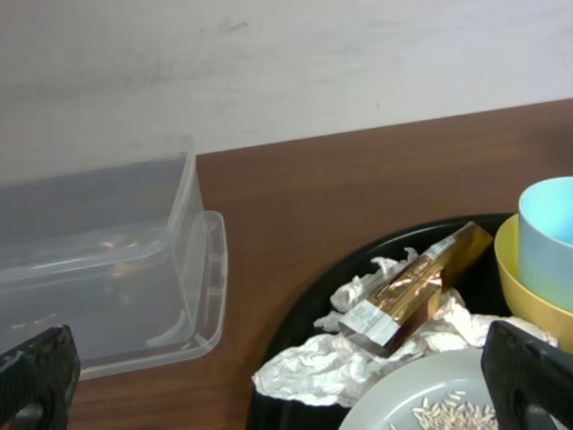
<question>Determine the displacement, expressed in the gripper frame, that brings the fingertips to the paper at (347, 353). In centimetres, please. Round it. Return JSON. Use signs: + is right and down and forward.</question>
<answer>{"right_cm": 4, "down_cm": 13, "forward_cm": 12}</answer>
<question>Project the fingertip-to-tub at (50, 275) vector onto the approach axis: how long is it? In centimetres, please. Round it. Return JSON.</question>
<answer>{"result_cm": 13}</answer>
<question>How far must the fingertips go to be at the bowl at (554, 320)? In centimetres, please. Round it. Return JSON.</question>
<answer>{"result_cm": 22}</answer>
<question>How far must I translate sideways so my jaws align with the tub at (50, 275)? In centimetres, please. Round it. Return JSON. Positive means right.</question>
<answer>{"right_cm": -14}</answer>
